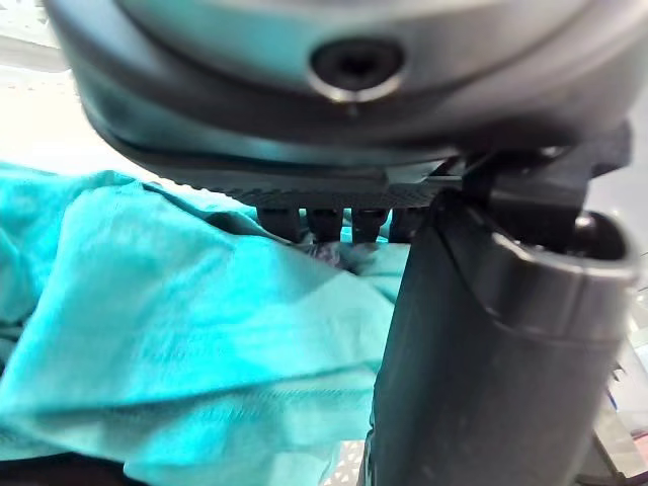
[request] distance from camera to the spot at pixel [156, 140]?
A: 43.1 cm B: 5.7 cm C: 11.1 cm D: 21.9 cm
[reply] B
[request] Compared with the spot at pixel [338, 205], is the spot at pixel [375, 177] farther from the camera?
A: Yes B: No
[reply] B
[request] Pick the nearer of the spot at pixel [440, 406] and the spot at pixel [321, 260].
A: the spot at pixel [440, 406] B: the spot at pixel [321, 260]
[reply] A
[request] is the camera less than 9 cm away from the spot at pixel [396, 401]
A: Yes B: No
[reply] A
